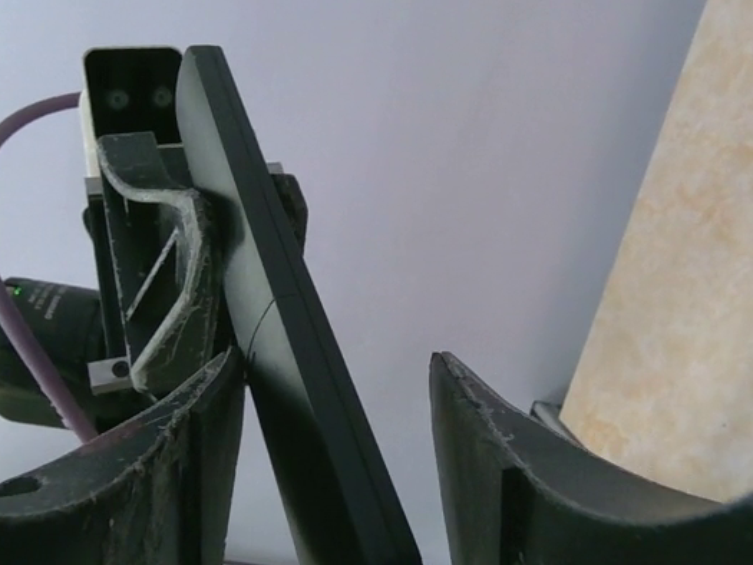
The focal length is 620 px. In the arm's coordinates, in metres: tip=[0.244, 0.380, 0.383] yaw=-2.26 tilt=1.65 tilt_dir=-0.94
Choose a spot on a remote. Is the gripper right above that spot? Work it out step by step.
Remote: at (248, 215)
Going straight down, the gripper lands at: (338, 362)
Offset right in the image ≈ 0.028 m (as if seen from straight overhead; perspective puts the point's pixel left of the landing spot)
Offset up in the image ≈ 0.007 m
Image right, in the arm's axes = (cos(yaw), sin(yaw)) = (cos(-2.26), sin(-2.26)) = (-0.636, -0.772)
Image up, in the arm's axes = (-sin(yaw), cos(yaw)) = (0.772, -0.636)
Move = offset right × image right + offset up × image up = 0.028 × (-0.636, -0.772) + 0.007 × (0.772, -0.636) = (-0.012, -0.026) m
Target = tip + move = (0.244, 0.380) + (-0.012, -0.026) = (0.232, 0.354) m
Length of the move = √((-0.012)² + (-0.026)²) = 0.029 m
Lined up (within 0.02 m)? 0.029 ≥ 0.02, so no
